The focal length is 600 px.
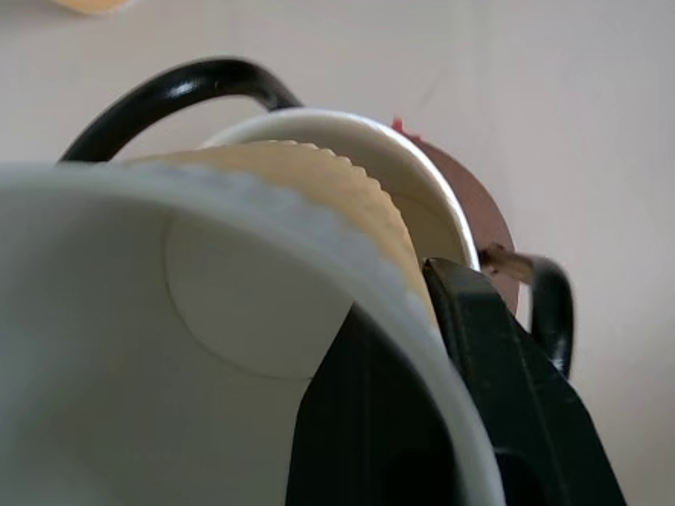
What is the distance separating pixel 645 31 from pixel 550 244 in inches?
3.24

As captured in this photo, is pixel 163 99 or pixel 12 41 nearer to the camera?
pixel 163 99

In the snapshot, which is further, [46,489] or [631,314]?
[631,314]

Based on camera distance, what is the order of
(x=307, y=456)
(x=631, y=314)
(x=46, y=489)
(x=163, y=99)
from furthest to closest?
(x=631, y=314) > (x=163, y=99) > (x=46, y=489) > (x=307, y=456)

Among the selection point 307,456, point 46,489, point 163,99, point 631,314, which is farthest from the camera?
point 631,314

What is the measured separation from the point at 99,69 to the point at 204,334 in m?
0.164

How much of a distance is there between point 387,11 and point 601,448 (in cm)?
19.8

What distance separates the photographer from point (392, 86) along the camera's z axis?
8.85 inches

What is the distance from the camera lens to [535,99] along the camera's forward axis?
0.214m

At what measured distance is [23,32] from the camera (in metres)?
0.256

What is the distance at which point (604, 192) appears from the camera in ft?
0.687

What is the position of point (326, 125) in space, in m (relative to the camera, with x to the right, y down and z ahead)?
(-0.003, -0.032, 0.149)

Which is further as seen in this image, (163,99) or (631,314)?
(631,314)

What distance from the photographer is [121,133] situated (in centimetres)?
12.7

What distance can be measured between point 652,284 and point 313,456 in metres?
0.184

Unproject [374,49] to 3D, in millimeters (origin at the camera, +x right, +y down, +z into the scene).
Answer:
(14, -78, 226)

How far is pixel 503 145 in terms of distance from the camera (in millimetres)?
216

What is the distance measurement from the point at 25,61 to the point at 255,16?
0.341 ft

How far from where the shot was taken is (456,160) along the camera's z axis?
0.723 ft

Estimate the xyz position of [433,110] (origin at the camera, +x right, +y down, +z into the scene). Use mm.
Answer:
(36, -53, 222)

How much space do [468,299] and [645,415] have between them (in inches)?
6.70

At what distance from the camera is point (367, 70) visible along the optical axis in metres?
0.227

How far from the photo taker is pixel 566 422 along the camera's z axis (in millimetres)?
62
